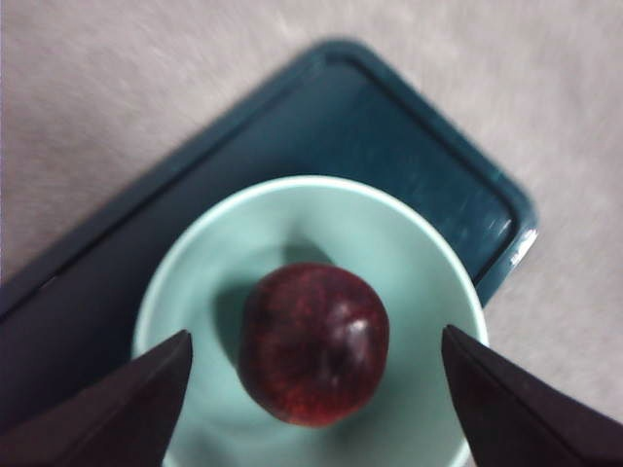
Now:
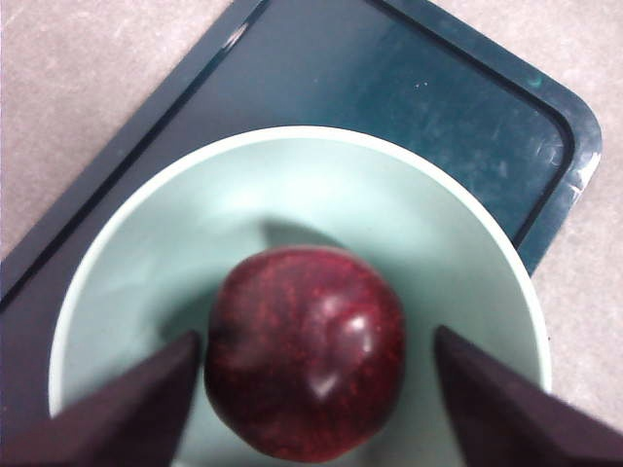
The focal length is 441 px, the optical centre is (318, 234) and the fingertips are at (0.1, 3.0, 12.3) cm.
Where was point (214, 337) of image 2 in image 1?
[256, 322]
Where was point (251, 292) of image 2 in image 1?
[291, 290]
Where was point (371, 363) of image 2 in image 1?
[370, 353]
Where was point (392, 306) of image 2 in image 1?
[385, 316]
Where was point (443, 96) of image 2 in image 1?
[428, 172]
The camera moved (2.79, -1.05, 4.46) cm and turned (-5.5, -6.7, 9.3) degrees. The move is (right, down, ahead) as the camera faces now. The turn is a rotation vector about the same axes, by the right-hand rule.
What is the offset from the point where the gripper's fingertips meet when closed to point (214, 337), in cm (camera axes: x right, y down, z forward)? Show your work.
Match in image 1: (256, 322)
Lens distortion: small
With the camera's turn undone = (256, 322) rotated by (5.5, 6.7, -9.3) degrees = (320, 283)
Disparity in x = 320 - 214 = 106 px
Pixels from centre = 320 - 318 = 2 px
Depth = (focal length · move right - pixels from centre · move ahead) / disparity = (441 · 2.79 - 2 · 4.46) / 106 = (1230.39 - 8.92) / 106 = 1221.47 / 106 = 11.5 cm
Right of the camera = (x - centre x) · depth / focal length = (214 - 318) · 11.5 / 441 = -2.7 cm
Down from the camera = (y - centre y) · depth / focal length = (337 - 234) · 11.5 / 441 = 2.7 cm
From the fingertips = (right, down, depth) - fingertips = (-2.7, 2.7, 11.5) - (0.1, 3.0, 12.3) = (-2.8, -0.3, -0.8) cm
Would the fingertips close on that exact spot? maybe
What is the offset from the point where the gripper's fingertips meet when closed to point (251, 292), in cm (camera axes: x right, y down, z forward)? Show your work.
Match in image 1: (291, 290)
Lens distortion: small
With the camera's turn undone = (291, 290) rotated by (5.5, 6.7, -9.3) degrees = (348, 247)
Disparity in x = 348 - 251 = 97 px
Pixels from centre = 348 - 318 = 30 px
Depth = (focal length · move right - pixels from centre · move ahead) / disparity = (441 · 2.79 - 30 · 4.46) / 97 = (1230.39 - 133.8) / 97 = 1096.59 / 97 = 11.3 cm
Right of the camera = (x - centre x) · depth / focal length = (251 - 318) · 11.3 / 441 = -1.7 cm
Down from the camera = (y - centre y) · depth / focal length = (292 - 234) · 11.3 / 441 = 1.5 cm
From the fingertips = (right, down, depth) - fingertips = (-1.7, 1.5, 11.3) - (0.1, 3.0, 12.3) = (-1.8, -1.5, -1.0) cm
Would the fingertips close on that exact spot? maybe
